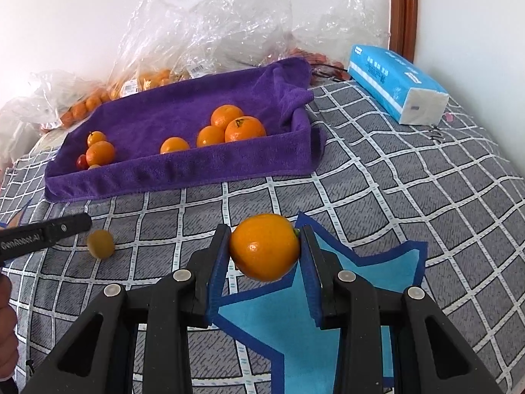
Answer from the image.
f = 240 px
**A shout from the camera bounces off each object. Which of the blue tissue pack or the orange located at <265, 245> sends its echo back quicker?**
the orange

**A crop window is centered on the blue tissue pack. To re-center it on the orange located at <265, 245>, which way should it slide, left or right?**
left

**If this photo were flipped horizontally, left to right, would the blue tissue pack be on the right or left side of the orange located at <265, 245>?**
left

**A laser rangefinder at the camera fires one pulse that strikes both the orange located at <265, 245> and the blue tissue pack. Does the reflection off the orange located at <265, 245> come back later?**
no

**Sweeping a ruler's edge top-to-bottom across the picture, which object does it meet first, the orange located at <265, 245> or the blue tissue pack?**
the blue tissue pack

